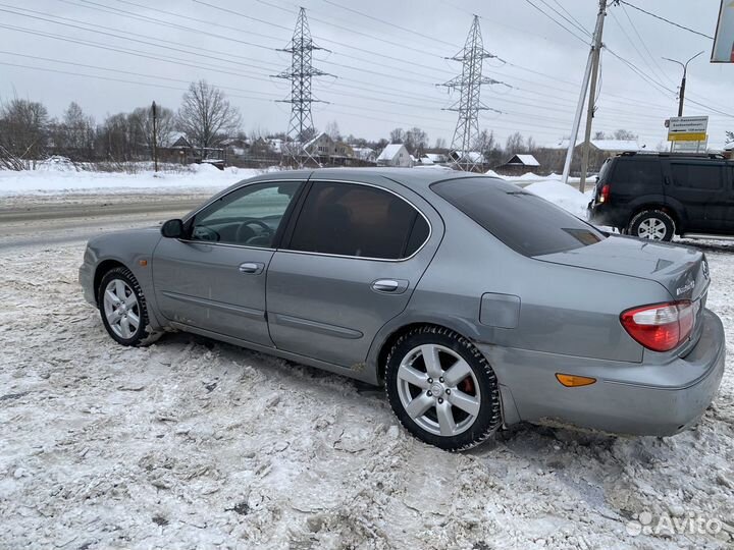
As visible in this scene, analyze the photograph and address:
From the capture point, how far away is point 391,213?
3.25 m

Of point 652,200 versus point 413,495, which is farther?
point 652,200

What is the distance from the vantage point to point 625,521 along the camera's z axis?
2.46 m

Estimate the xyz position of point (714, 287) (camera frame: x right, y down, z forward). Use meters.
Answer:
(4.60, 0.17, 7.05)

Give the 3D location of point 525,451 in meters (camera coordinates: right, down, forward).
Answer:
(0.91, 1.01, 3.04)

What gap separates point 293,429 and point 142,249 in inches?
82.2

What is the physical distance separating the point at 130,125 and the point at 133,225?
50056mm

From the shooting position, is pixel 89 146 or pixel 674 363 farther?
pixel 89 146

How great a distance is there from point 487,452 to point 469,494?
1.35 ft

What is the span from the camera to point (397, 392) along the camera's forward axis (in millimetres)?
3096

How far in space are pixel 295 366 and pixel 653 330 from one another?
2578mm

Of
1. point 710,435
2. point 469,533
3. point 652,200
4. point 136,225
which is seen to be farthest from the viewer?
point 136,225

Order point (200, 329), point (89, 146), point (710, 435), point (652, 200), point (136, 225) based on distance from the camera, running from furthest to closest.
point (89, 146) > point (136, 225) > point (652, 200) > point (200, 329) > point (710, 435)

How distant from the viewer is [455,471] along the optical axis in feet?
9.32

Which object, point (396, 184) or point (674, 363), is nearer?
point (674, 363)

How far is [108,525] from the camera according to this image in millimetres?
2371

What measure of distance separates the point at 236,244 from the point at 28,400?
1.68m

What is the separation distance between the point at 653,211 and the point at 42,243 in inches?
434

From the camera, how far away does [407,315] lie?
2959 millimetres

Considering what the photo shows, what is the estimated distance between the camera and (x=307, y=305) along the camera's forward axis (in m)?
3.38

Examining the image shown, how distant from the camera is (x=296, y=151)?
49344mm

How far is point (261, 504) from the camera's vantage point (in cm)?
254

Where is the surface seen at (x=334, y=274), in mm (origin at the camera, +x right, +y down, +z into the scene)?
(-197, -3, 3264)
